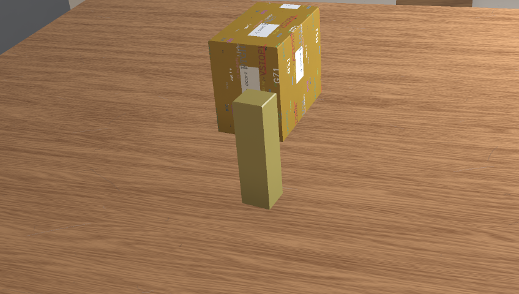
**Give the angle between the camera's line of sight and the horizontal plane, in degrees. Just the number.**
31

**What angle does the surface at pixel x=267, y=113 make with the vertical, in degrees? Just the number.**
0

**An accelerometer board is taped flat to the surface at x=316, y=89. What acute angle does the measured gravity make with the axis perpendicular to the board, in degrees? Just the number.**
90

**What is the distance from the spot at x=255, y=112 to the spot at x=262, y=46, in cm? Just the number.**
11.4

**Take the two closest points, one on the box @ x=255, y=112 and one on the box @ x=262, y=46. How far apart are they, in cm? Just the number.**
8.0

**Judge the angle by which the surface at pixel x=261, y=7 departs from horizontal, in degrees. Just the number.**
0

